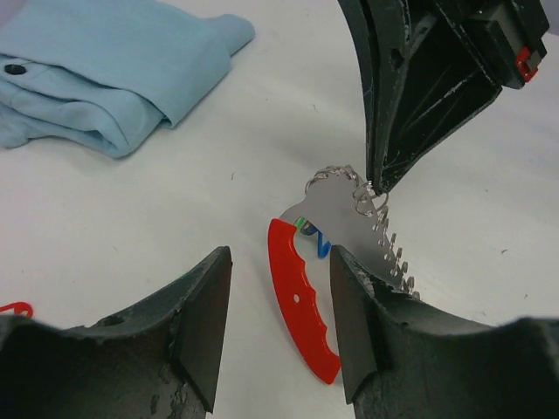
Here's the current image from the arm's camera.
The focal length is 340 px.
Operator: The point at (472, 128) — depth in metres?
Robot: 0.373
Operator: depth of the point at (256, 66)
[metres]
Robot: 0.442
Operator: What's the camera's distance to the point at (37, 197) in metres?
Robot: 0.314
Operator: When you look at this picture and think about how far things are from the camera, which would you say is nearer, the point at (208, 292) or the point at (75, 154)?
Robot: point at (208, 292)
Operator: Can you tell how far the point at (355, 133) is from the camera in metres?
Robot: 0.367
